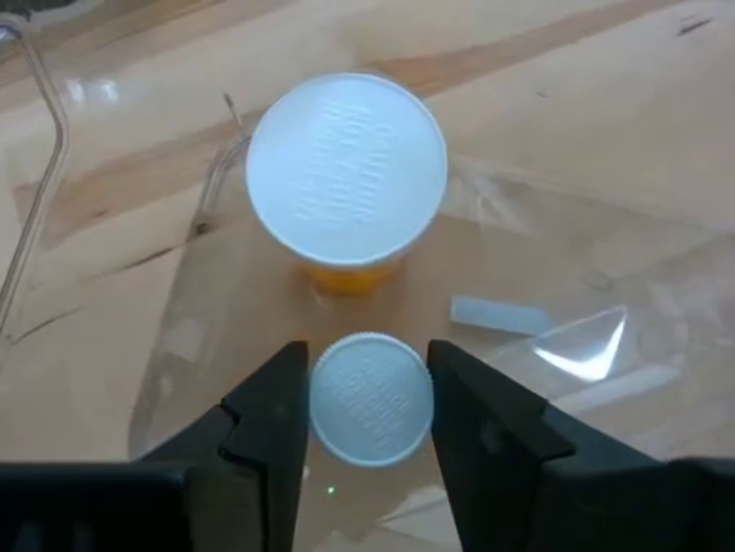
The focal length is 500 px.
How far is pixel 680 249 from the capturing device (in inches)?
7.04

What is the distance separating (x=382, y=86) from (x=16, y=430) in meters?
0.166

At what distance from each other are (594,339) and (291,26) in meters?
0.157

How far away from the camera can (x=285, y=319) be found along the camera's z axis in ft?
0.557

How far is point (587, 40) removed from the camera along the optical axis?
0.191 meters

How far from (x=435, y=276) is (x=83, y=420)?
131mm

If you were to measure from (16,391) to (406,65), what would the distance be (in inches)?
7.23

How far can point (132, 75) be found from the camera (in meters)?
0.182

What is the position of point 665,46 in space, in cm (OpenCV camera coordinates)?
(11.0, -8.5, 19.1)

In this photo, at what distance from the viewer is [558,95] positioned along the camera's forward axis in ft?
0.612

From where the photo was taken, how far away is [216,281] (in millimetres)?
172

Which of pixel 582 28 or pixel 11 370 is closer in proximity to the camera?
pixel 11 370

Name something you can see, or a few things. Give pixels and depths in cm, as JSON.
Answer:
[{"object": "small white strip", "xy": [499, 313], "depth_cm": 17.2}, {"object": "wide white cap", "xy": [348, 169], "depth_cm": 10.7}]

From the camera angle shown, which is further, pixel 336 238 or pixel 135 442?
pixel 135 442

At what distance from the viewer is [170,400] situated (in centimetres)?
16.4

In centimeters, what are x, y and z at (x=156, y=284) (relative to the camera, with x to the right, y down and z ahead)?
(-7.5, 0.3, 17.1)

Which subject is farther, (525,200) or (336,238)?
(525,200)

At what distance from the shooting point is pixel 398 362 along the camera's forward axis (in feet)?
0.319
